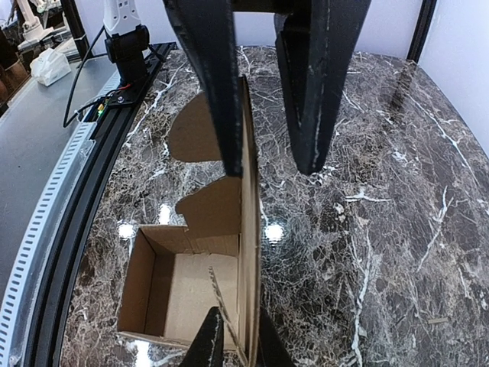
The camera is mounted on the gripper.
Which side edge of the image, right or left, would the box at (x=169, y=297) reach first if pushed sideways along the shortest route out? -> Left.
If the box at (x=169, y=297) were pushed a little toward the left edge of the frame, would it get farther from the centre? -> Yes.
